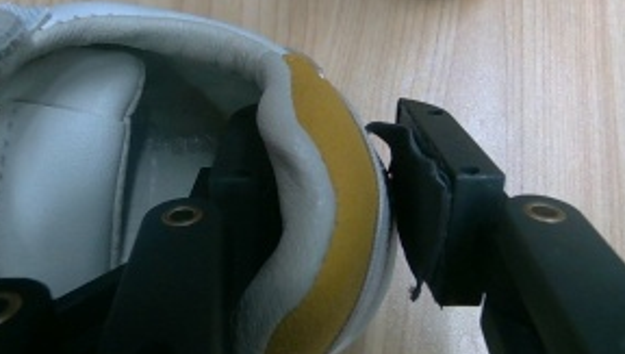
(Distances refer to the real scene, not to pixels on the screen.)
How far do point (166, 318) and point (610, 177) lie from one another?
0.135 meters

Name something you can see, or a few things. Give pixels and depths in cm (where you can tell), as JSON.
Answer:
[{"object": "yellow heel collar", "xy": [339, 218], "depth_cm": 7.8}, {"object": "shoe", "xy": [66, 161]}]

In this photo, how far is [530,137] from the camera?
14.3 centimetres

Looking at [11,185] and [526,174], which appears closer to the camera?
[11,185]

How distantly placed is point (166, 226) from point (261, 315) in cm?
2.1

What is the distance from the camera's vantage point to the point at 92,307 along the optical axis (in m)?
0.069

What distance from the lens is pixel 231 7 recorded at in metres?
0.157

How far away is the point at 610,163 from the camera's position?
140mm

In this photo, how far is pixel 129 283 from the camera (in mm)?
61

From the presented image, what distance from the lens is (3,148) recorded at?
9.1 cm

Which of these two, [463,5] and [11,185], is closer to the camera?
[11,185]

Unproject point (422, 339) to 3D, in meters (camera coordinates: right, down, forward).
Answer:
(0.030, 0.044, 0.130)

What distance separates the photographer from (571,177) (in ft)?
0.458

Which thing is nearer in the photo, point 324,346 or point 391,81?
point 324,346

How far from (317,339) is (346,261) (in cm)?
1.3

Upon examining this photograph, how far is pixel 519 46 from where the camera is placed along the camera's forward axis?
0.492 feet

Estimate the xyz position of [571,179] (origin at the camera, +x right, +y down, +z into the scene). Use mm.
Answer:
(76, 1, 139)
